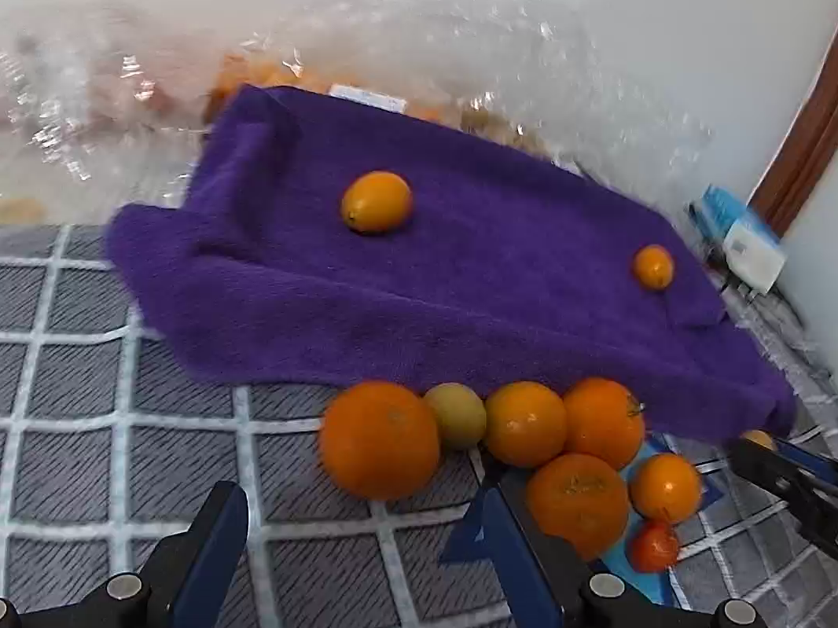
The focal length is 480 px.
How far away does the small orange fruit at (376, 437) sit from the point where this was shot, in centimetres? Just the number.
14.5
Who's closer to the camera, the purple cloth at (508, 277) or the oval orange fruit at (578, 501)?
oval orange fruit
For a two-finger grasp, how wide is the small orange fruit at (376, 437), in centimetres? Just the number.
3.8
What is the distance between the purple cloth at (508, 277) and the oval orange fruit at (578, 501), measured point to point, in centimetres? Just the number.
14.7
